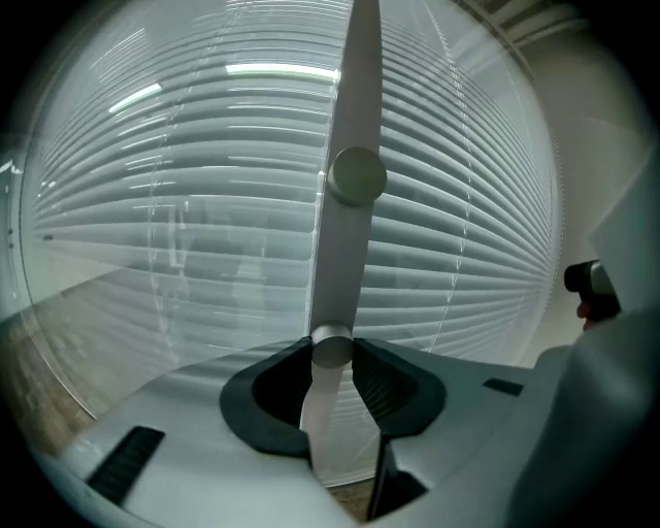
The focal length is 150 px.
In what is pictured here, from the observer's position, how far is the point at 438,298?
0.177m

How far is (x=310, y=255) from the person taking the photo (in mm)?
125

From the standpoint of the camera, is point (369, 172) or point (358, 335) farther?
point (358, 335)

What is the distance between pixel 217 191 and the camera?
99 mm

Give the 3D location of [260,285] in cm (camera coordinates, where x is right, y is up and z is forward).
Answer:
(-5.8, -1.8, 12.1)

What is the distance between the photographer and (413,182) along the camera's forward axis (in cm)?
13.7

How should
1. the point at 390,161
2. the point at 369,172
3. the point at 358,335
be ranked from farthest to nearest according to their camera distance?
the point at 358,335 → the point at 390,161 → the point at 369,172

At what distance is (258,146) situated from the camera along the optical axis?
0.099 metres

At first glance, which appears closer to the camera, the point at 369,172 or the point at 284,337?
the point at 369,172

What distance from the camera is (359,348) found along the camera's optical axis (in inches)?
3.48

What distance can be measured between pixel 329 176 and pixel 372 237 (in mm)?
71

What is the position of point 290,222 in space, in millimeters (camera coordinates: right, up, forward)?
(-32, 32, 117)

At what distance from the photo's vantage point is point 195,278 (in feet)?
0.352

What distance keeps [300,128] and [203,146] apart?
0.267ft

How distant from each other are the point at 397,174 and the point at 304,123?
0.096 m

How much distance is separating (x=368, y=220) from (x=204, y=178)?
131 millimetres

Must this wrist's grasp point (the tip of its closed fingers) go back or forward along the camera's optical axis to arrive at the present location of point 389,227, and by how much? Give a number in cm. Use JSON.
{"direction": "forward", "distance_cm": 3.2}

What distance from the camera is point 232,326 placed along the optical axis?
0.122m

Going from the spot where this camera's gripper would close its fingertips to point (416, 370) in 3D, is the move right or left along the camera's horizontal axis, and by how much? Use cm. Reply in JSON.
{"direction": "right", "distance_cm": 2.6}

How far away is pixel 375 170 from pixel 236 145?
110mm

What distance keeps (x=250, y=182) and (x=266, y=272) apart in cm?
7.3

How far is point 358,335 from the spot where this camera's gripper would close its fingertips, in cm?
6.1

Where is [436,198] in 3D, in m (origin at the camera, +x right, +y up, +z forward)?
(0.117, 0.073, 0.146)

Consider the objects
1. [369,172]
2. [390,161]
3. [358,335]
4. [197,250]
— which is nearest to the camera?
[369,172]

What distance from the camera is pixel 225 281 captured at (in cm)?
11.4

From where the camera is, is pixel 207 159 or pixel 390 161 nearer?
pixel 207 159

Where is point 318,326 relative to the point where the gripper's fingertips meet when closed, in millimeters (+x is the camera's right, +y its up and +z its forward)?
(-17, 9, -4)
